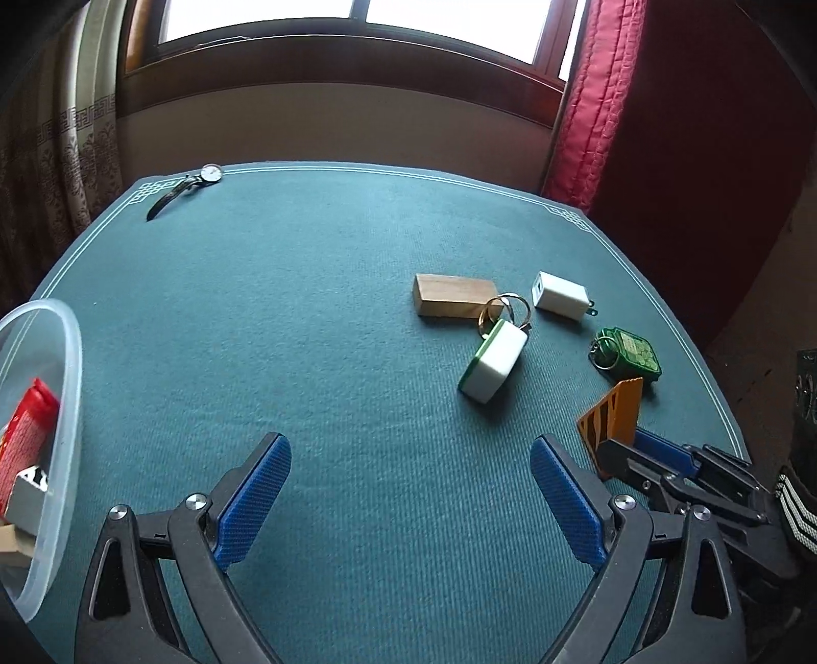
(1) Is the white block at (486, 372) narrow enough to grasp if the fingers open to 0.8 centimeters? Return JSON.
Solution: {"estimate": false}
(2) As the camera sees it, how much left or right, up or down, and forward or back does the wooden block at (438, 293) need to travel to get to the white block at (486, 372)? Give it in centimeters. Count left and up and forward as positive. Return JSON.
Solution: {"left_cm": -2.0, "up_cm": -4.6, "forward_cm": -4.6}
